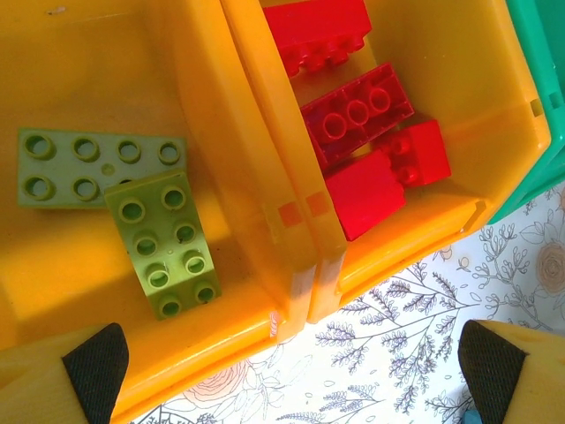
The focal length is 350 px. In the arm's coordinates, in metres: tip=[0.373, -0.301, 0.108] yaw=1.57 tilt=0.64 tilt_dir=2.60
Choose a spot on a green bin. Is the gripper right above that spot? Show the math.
Green bin: at (535, 53)
Going straight down, the gripper lands at: (247, 306)
Offset right in the image ≈ 0.115 m
Offset up in the image ≈ 0.104 m
Image right, in the arm's axes = (cos(yaw), sin(yaw)) = (cos(1.57), sin(1.57)) = (0.001, 1.000)
Image up, in the arm's axes = (-sin(yaw), cos(yaw)) = (-1.000, 0.001)
Move = offset right * image right + offset up * image up = 0.115 * (0.001, 1.000) + 0.104 * (-1.000, 0.001) = (-0.104, 0.115) m
New position = tip + move = (0.373, -0.301) + (-0.104, 0.115) = (0.269, -0.186) m
Distance to move = sqrt((-0.104)^2 + 0.115^2) = 0.155 m
Lined up (within 0.02 m)? 0.155 >= 0.02, so no
